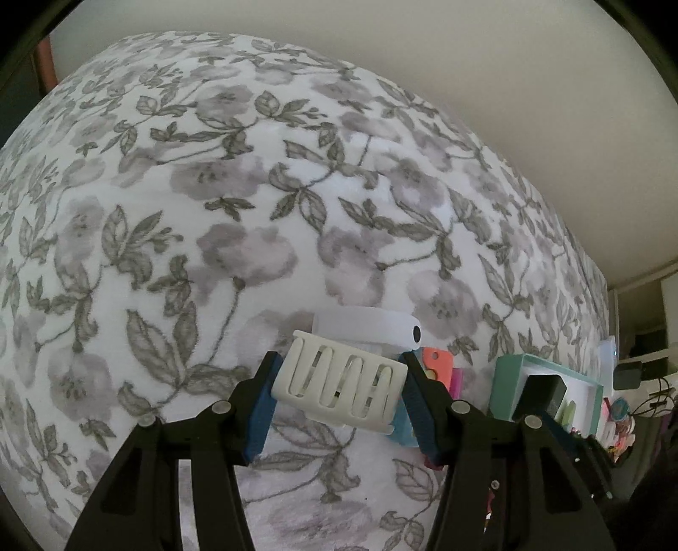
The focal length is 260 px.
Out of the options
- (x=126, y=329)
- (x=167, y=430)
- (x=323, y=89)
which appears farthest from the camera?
(x=323, y=89)

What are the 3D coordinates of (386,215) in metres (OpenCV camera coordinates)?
(0.039, -0.061, 0.200)

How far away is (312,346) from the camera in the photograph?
9.5cm

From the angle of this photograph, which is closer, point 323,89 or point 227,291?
point 227,291

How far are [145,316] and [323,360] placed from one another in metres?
0.125

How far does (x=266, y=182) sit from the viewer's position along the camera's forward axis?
17.7 cm

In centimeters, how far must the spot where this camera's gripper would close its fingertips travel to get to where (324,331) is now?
1.8

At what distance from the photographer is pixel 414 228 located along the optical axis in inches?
8.05

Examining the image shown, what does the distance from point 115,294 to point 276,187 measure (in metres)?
0.141

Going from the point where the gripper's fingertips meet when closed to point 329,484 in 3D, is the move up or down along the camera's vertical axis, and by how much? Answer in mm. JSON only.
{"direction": "down", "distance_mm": 93}

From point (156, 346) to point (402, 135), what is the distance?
293 millimetres

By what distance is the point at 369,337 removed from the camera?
0.418 feet

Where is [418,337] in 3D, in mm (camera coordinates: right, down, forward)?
(47, 26, 145)

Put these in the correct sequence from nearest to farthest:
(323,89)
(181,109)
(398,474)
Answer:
(398,474) → (181,109) → (323,89)

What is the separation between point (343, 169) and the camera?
19.9cm

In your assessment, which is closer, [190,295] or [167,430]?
[167,430]

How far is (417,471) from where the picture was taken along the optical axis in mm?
155

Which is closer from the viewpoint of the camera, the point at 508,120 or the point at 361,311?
the point at 361,311

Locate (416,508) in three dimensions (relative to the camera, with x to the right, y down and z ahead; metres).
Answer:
(0.063, 0.172, 0.146)

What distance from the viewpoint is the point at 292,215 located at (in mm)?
179

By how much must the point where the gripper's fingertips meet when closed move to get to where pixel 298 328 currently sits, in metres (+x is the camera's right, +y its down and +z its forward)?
(-0.024, -0.012, 0.030)

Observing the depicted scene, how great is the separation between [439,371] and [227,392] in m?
0.134

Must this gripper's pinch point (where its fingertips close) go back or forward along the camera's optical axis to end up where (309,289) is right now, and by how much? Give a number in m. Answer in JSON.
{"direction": "forward", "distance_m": 0.038}

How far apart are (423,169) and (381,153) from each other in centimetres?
4.7

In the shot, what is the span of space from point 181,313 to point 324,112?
0.744ft

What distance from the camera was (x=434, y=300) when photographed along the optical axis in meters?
0.194

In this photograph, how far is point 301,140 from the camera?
199 mm
